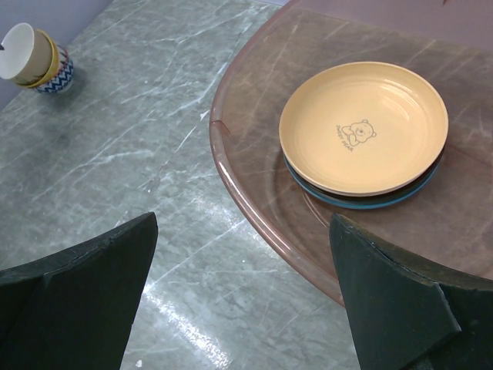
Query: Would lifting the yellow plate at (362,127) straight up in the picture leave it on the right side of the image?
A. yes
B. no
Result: A.
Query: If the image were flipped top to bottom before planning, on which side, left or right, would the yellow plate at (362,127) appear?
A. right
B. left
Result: A.
